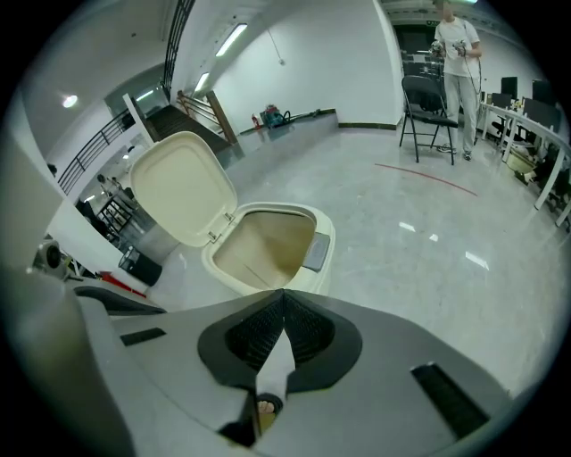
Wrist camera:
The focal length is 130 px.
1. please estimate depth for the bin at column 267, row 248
50.1 centimetres
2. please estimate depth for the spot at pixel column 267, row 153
138.3 centimetres
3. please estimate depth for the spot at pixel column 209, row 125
298.9 centimetres
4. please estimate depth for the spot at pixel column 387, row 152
105.7 centimetres
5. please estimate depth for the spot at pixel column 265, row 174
145.1 centimetres
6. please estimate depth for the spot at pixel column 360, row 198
76.9 centimetres
